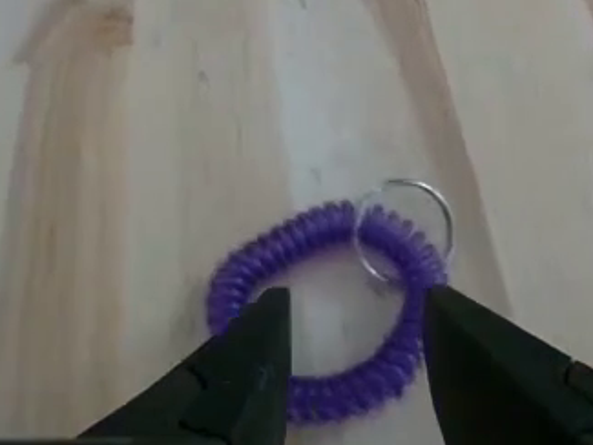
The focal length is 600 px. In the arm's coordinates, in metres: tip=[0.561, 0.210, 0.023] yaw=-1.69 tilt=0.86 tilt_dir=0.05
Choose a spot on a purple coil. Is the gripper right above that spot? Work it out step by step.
Purple coil: pixel (312, 310)
Where the gripper would land: (381, 355)
Gap right in the image ≈ -0.016 m
Gap up in the image ≈ 0.012 m
Image right, in the arm's axes = (cos(yaw), sin(yaw)) = (cos(-1.69), sin(-1.69)) = (-0.119, -0.993)
Image up, in the arm's axes = (-sin(yaw), cos(yaw)) = (0.993, -0.119)
Move = gap right × image right + gap up × image up = -0.016 × (-0.119, -0.993) + 0.012 × (0.993, -0.119) = (0.014, 0.014) m
Target = tip + move = (0.561, 0.210) + (0.014, 0.014) = (0.575, 0.224) m
Length of the move = √(0.014² + 0.014²) = 0.01980 m
Lined up (within 0.02 m)? 0.01980 < 0.02, so yes
